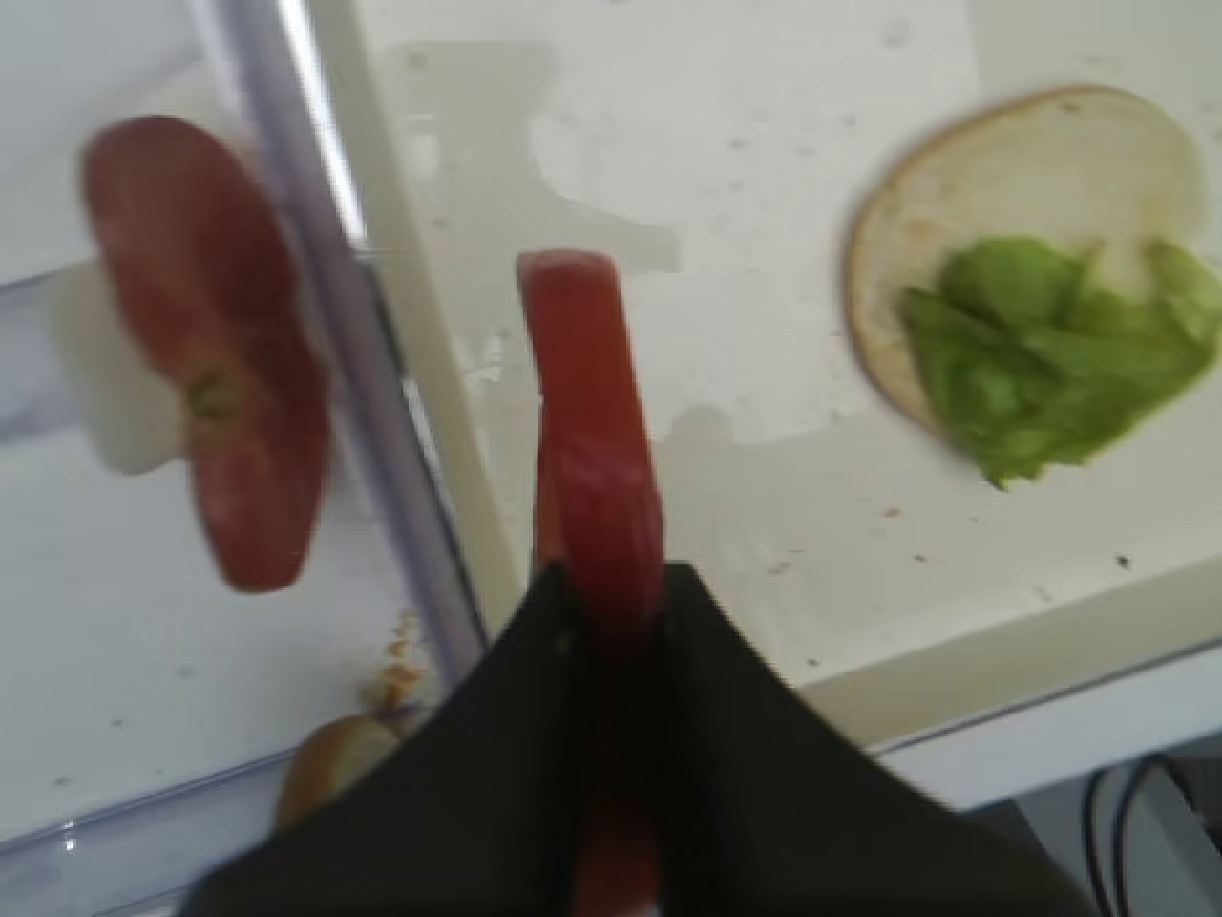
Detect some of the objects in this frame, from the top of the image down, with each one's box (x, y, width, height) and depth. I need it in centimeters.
1. white plastic tray: [311, 0, 911, 747], 21.9 cm
2. clear plastic container: [0, 0, 485, 917], 24.7 cm
3. round bread slice: [848, 88, 357, 346], 22.3 cm
4. green lettuce: [903, 239, 319, 248], 21.1 cm
5. round bread slice: [275, 714, 124, 115], 20.6 cm

